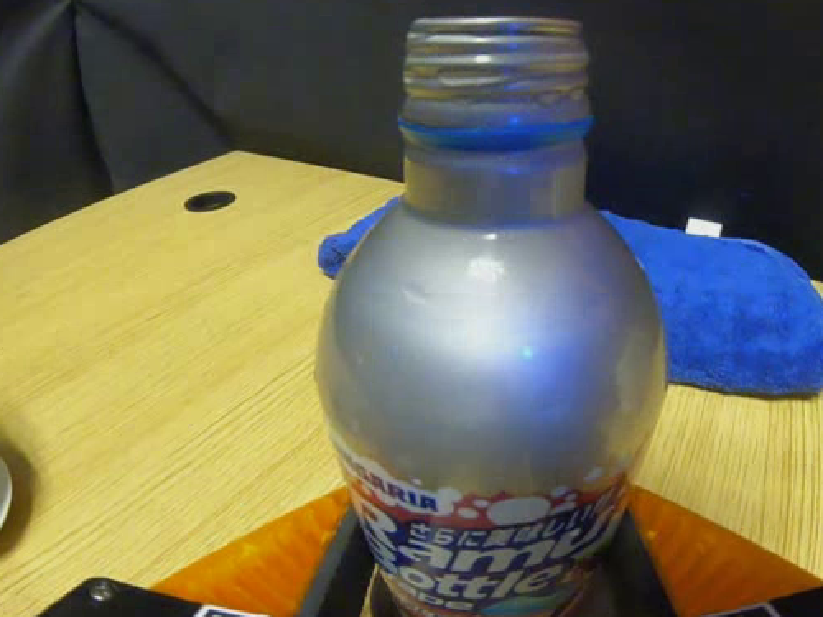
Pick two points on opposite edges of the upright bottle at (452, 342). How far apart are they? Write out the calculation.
Actual span ≈ 5.6 cm
Endpoints: (317, 382), (652, 284)
Span in the image = √((652 - 317)² + (382 - 284)²) = 349 px
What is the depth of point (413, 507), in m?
0.08
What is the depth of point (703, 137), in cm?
29.2
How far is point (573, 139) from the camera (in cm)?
7.3
